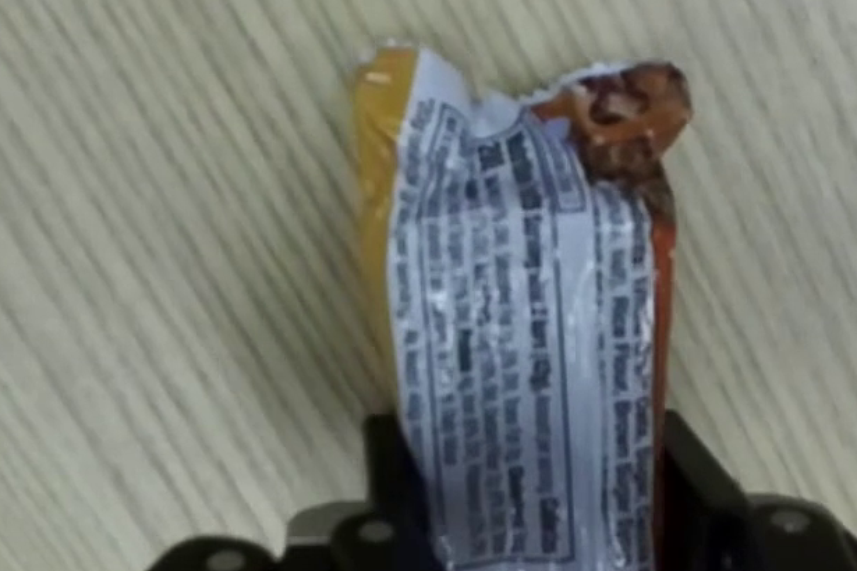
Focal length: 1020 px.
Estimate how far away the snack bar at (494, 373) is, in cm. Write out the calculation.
Physical span: about 4.1 cm
Edges: (382, 369), (665, 380)
Span in the image = sqrt((665 - 382)^2 + (380 - 369)^2) = 283 px
Distance = focal length * physical span / span in the image = 1020 * 4.1 / 283 = 14.8 cm
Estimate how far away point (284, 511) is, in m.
0.182
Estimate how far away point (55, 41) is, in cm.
15.9
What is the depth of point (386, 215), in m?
0.147
